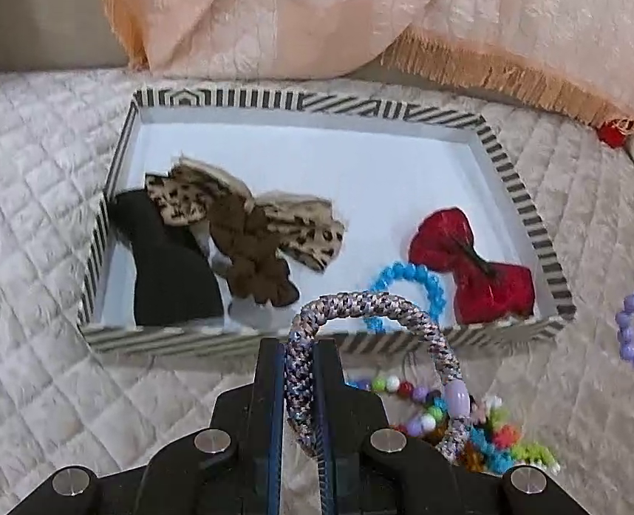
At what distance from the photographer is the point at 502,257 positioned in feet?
1.162

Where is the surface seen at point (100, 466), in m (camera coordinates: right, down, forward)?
(-0.117, 0.116, 0.211)

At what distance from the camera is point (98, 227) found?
26.6 centimetres

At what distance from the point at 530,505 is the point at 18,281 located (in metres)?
0.321

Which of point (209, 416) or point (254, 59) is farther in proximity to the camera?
point (254, 59)

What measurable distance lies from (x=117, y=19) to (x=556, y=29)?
480 millimetres

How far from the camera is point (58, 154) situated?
0.345 meters

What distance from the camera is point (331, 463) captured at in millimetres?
77

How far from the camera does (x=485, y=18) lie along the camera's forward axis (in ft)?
1.355

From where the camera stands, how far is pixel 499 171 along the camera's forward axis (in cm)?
39.1

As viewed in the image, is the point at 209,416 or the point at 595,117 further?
the point at 595,117

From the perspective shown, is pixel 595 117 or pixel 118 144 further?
pixel 595 117

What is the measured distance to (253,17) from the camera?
16.24 inches

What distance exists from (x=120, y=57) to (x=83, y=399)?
39.2cm

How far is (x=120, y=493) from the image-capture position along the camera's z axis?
0.069 metres

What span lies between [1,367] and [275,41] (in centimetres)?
38.2

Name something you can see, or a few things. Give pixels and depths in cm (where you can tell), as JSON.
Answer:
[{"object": "striped tray", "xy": [522, 207], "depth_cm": 35.9}, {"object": "leopard-print bow", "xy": [305, 231], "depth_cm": 31.7}, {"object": "red bow", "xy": [471, 264], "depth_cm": 32.1}, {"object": "brown scrunchie", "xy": [251, 264], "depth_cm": 26.6}, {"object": "braided bracelet", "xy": [374, 348]}]

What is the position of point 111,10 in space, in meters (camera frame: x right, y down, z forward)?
(-0.193, -0.235, 0.356)
